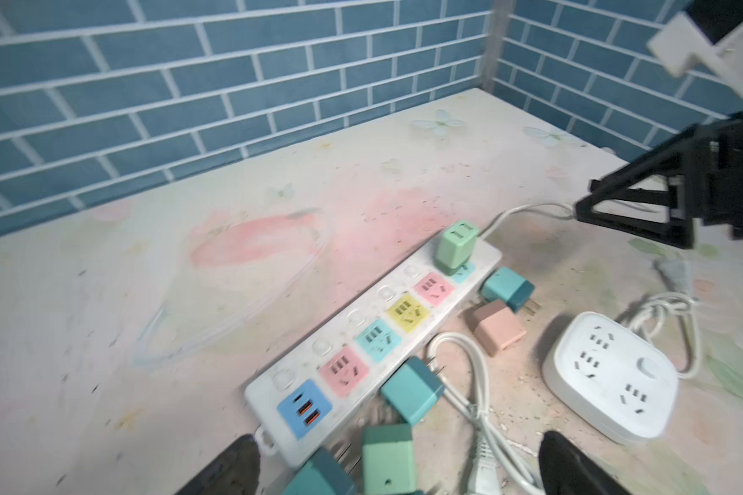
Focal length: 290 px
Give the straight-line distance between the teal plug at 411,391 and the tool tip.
16.9 cm.
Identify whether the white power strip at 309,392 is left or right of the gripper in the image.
Pretty sure it's left.
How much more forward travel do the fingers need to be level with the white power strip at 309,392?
I'd say 12.1 cm.
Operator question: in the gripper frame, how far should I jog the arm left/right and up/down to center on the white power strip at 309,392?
Go 7.3 cm to the left and 10.6 cm down.
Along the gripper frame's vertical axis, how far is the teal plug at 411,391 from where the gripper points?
The up/down offset of the teal plug at 411,391 from the tool axis, in the end effector's frame, is 11.1 cm down.
